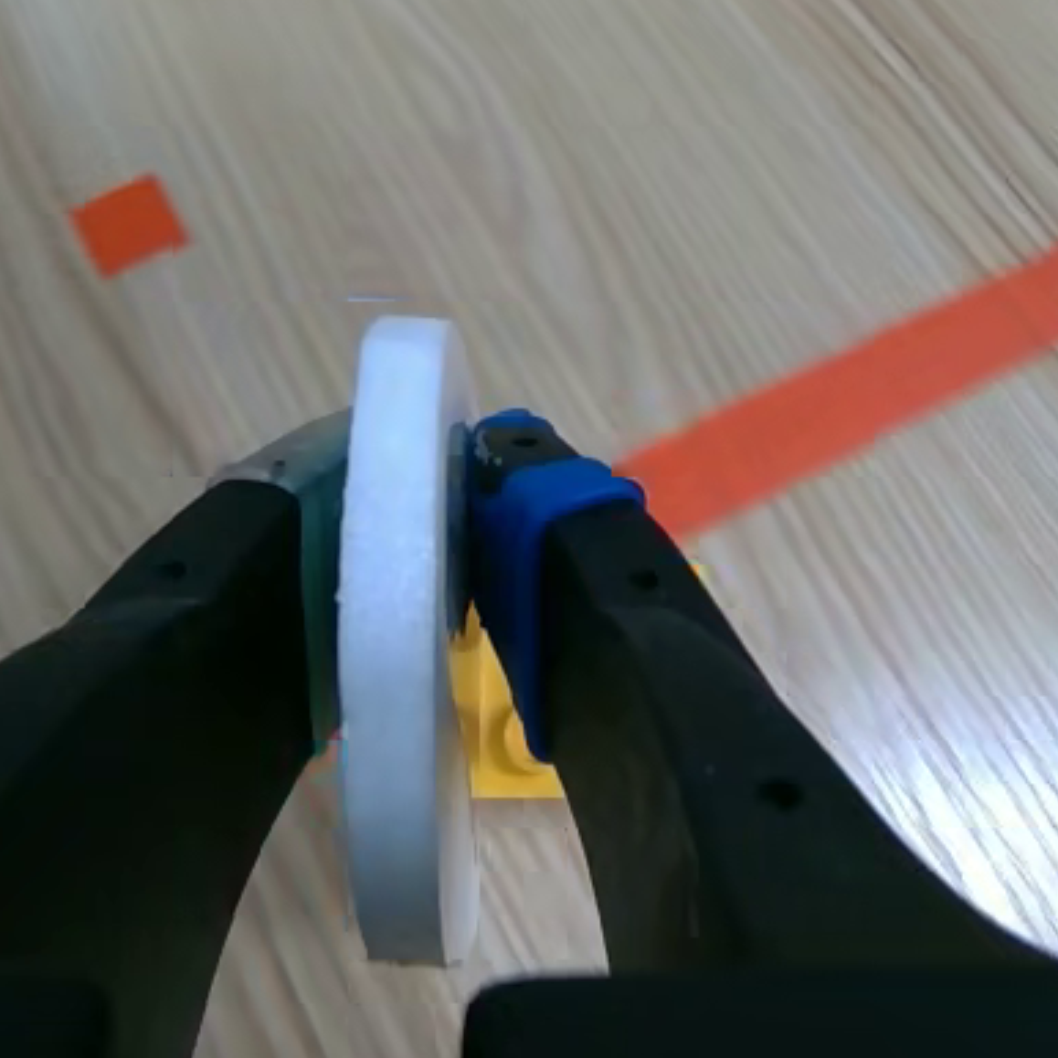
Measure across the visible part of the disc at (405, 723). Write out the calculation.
True size ~ 5.9 cm
Opposite edges: (399, 316), (410, 960)
Size in pixels = sqrt((410 - 399)**2 + (960 - 316)**2) = 644 px
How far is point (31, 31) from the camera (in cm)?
24.5
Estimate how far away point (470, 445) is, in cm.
11.4
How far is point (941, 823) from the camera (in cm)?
18.8
